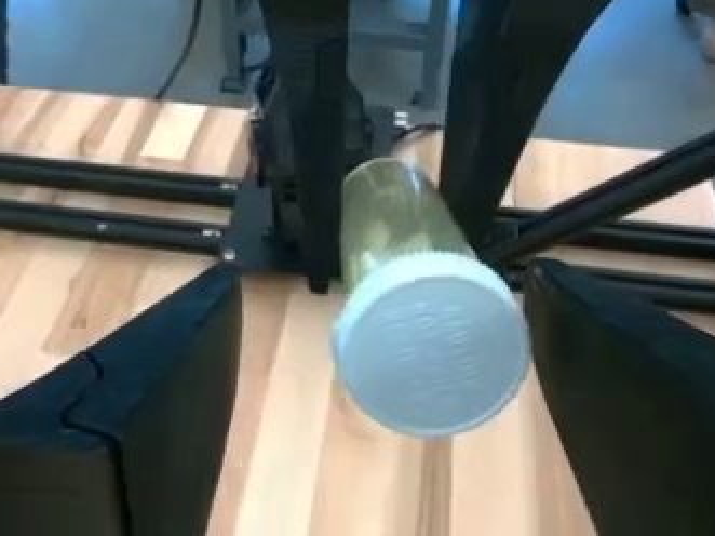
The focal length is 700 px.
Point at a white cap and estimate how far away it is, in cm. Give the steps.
Position in the image: (428, 336)
Opposite edges: (347, 386), (515, 302)
Apparent span = √((515 - 347)² + (386 - 302)²) = 188 px
Physical span ≈ 2.7 cm
Distance from the camera = focal length · physical span / apparent span = 700 · 2.7 / 188 = 10.1 cm
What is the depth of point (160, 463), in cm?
7.0
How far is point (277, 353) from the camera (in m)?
0.521
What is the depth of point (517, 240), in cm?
52.2
